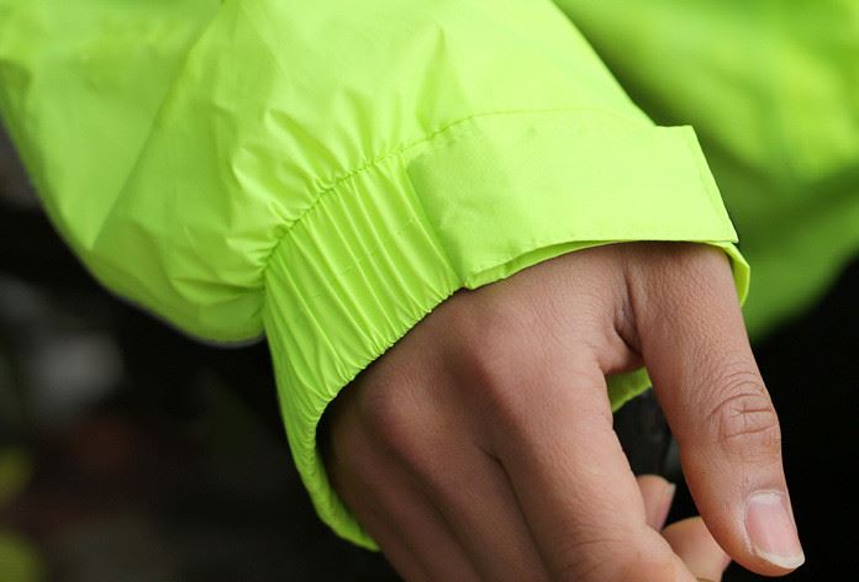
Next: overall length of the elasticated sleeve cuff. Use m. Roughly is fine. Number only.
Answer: 0.10
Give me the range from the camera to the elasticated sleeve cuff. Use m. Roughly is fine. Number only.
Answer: 0.32
